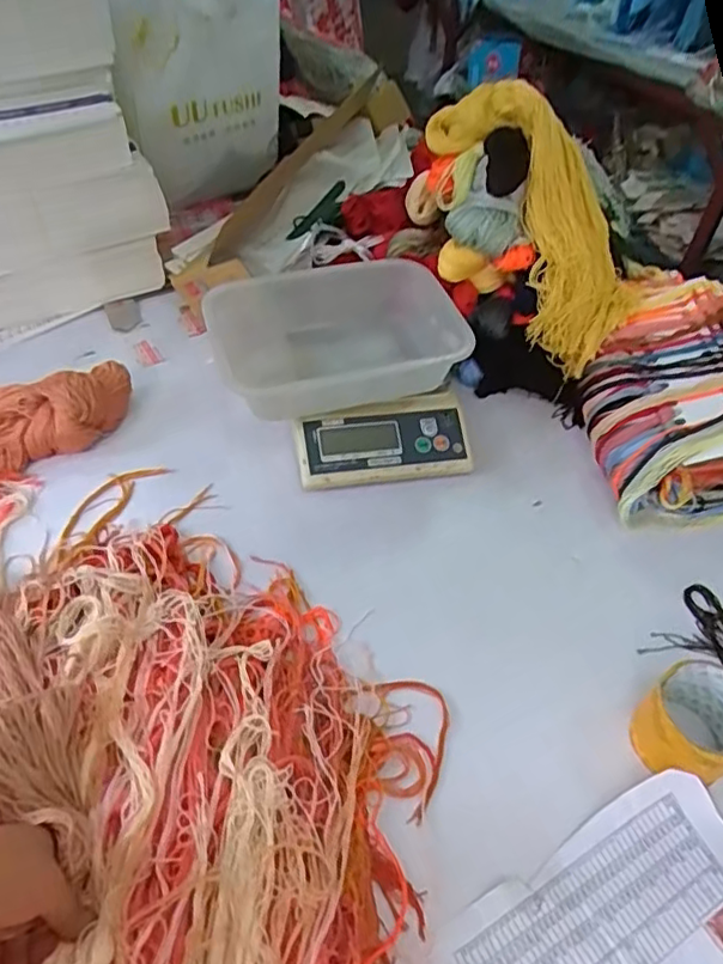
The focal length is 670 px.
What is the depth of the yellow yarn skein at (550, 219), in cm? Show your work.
Endpoints: (469, 92), (602, 345)
Real size ≈ 34.9 cm
Size in pixels = sqrt((602 - 469)^2 + (345 - 92)^2) = 286 px
Distance = focal length * real size / size in pixels = 670 * 34.9 / 286 = 81.8 cm
